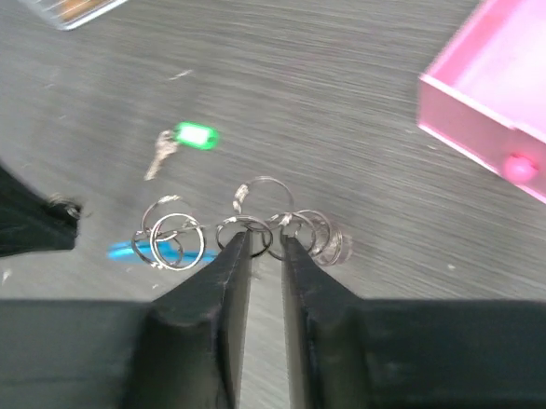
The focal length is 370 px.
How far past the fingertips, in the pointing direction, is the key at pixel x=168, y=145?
19.1 centimeters
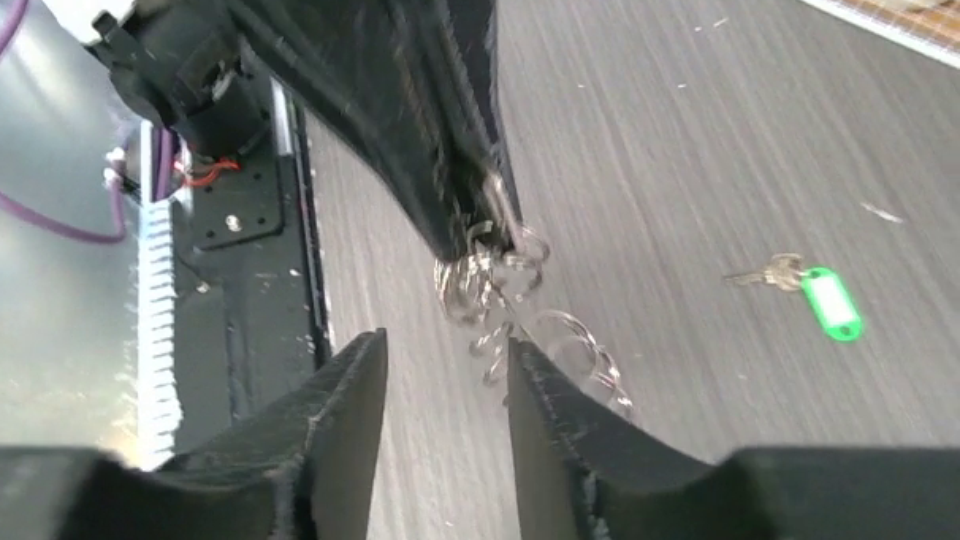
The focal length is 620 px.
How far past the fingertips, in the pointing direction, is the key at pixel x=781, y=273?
17.1 centimeters
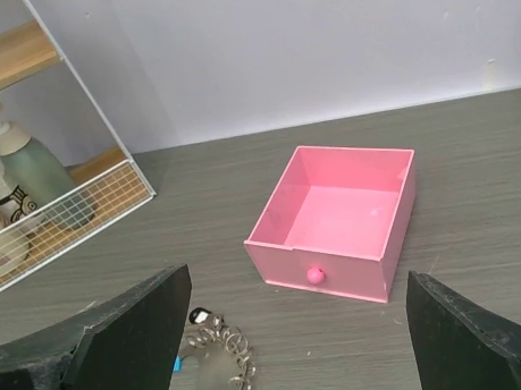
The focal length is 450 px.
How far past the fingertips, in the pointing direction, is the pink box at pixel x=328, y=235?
26.2 centimeters
